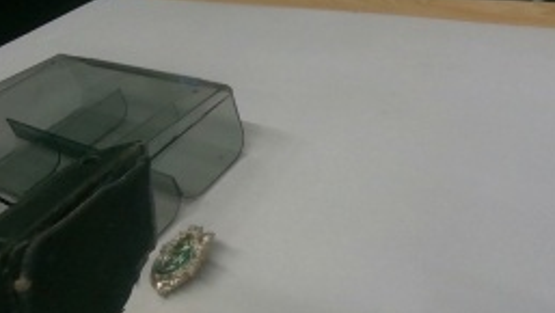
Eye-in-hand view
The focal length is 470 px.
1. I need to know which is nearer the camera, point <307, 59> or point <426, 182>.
point <426, 182>
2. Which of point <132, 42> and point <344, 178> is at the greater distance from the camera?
point <132, 42>
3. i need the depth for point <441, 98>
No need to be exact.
approximately 31cm
